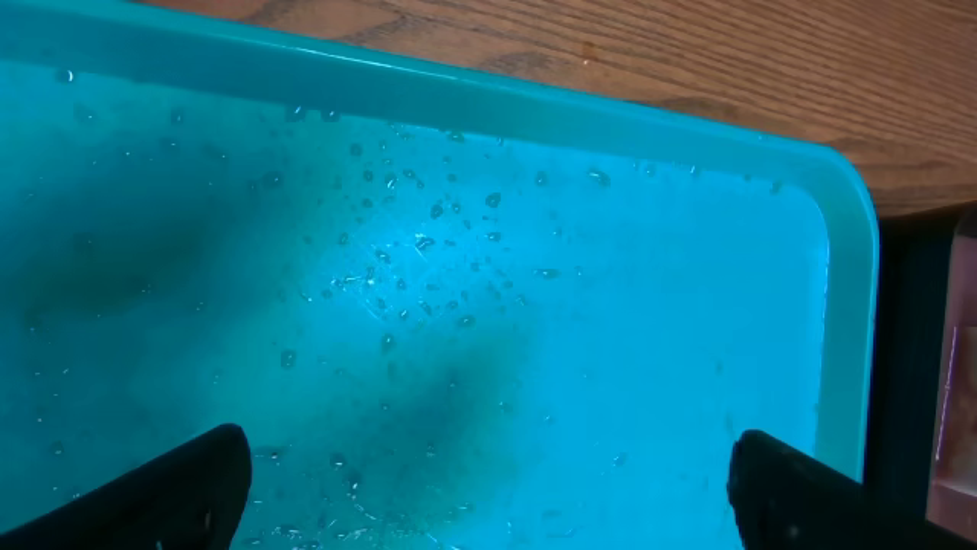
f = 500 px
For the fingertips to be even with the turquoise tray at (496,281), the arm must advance 0.090m.
